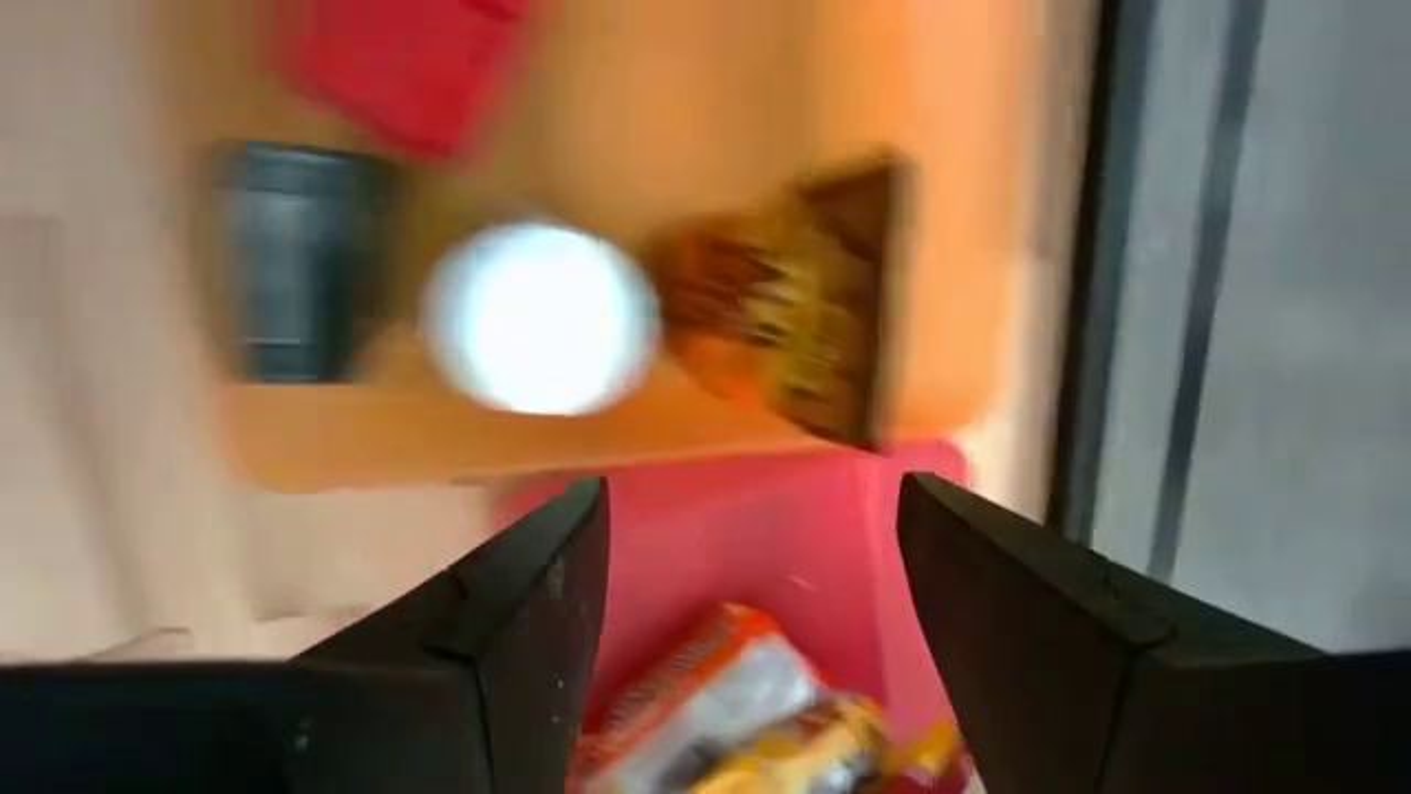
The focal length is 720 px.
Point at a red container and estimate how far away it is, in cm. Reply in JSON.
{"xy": [395, 65], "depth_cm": 16.7}
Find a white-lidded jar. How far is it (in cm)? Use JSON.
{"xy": [541, 316], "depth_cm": 16.7}
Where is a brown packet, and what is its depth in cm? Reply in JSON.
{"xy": [792, 320], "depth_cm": 21.1}
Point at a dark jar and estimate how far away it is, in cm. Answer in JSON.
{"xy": [296, 261], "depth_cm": 17.1}
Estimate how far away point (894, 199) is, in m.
0.182
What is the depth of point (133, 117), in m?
0.222
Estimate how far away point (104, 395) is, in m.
0.241
